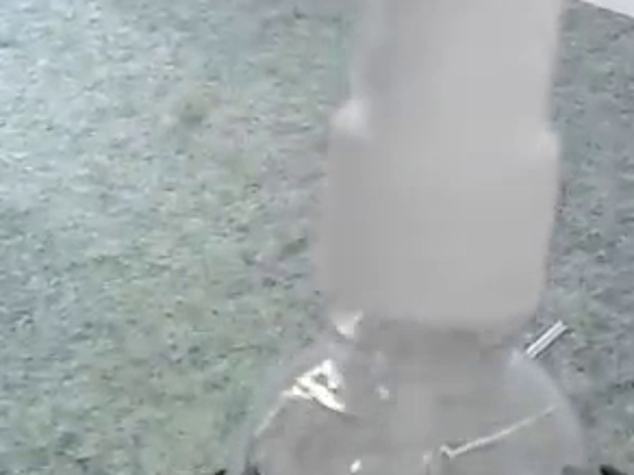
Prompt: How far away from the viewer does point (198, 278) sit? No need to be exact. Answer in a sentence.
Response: The estimated depth of point (198, 278) from the camera is 394 millimetres.

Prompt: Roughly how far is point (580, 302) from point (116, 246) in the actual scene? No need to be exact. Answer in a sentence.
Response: The vector from point (580, 302) to point (116, 246) has a length of 189 millimetres.

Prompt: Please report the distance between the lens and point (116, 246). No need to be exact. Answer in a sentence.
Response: The camera's distance to point (116, 246) comes out to 413 millimetres.

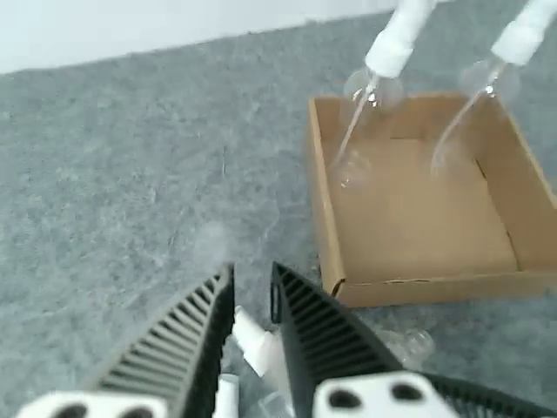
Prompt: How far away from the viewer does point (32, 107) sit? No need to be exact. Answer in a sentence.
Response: The estimated depth of point (32, 107) from the camera is 369 millimetres.

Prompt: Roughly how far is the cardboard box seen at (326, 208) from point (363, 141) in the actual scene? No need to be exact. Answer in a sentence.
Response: The vector from the cardboard box seen at (326, 208) to point (363, 141) has a length of 119 millimetres.

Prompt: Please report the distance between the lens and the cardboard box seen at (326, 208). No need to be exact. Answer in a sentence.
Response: The camera's distance to the cardboard box seen at (326, 208) comes out to 254 millimetres.

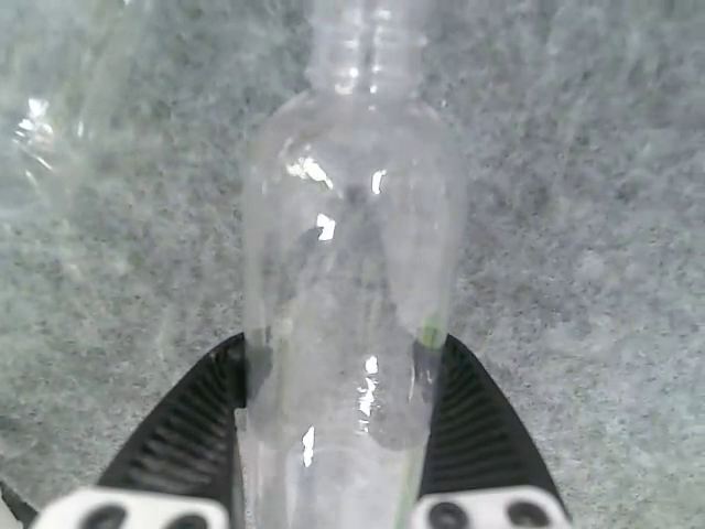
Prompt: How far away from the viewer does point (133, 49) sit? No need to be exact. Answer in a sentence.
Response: The estimated depth of point (133, 49) from the camera is 112 millimetres.

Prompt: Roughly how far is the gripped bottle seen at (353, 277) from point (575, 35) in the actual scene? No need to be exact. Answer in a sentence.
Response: The vector from the gripped bottle seen at (353, 277) to point (575, 35) has a length of 78 millimetres.

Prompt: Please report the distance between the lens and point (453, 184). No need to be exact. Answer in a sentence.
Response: The camera's distance to point (453, 184) comes out to 125 millimetres.

